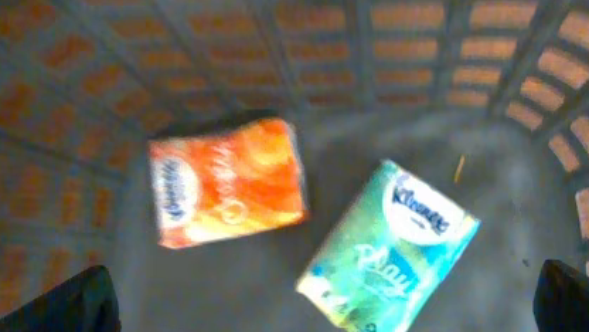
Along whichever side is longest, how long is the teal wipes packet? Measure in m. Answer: 0.074
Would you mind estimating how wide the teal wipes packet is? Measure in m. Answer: 0.050
